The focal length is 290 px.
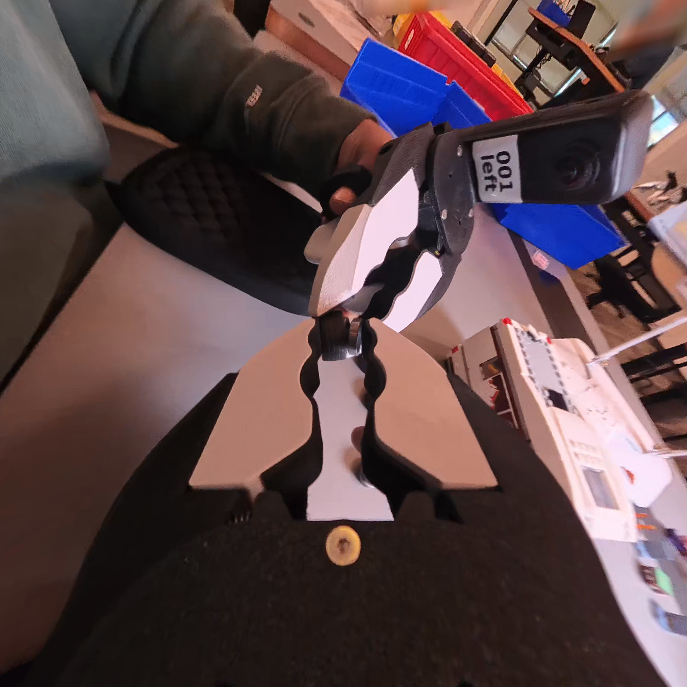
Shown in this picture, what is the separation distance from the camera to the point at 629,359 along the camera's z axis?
282.9 centimetres

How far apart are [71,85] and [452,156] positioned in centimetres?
22.1

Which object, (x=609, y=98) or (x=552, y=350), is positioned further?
(x=552, y=350)

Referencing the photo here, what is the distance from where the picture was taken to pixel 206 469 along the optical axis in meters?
0.066

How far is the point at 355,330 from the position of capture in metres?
0.130

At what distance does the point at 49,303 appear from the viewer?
0.522ft

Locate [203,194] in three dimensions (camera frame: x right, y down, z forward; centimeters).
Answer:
(-11.2, -11.8, 22.9)

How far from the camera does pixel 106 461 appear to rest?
14.2 centimetres

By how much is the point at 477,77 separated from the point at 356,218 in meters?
0.770

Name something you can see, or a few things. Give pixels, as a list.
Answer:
- black ring (329, 344)

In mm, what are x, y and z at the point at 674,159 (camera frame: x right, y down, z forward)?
(4135, -2301, 3603)

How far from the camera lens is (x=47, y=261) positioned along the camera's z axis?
0.156 meters

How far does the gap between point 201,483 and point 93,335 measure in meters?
0.156

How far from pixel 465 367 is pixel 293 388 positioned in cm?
23.1

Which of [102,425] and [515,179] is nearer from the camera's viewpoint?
[102,425]

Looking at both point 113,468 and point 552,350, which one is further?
point 552,350

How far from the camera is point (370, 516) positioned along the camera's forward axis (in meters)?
0.190

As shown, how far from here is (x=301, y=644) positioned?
4.0 centimetres
